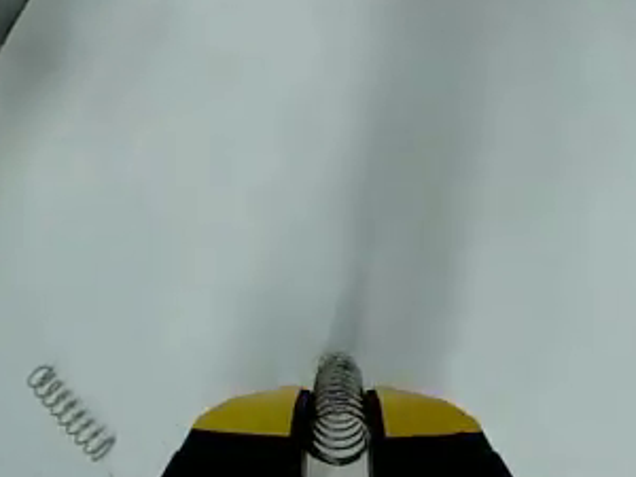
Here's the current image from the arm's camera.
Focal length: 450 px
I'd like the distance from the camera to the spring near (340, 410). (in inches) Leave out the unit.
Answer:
4.4
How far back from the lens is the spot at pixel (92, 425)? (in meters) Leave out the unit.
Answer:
0.187
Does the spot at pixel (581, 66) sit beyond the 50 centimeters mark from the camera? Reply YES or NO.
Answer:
NO
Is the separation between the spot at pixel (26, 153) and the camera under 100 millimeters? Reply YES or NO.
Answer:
NO
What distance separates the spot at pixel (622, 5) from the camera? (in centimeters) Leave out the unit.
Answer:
24.7
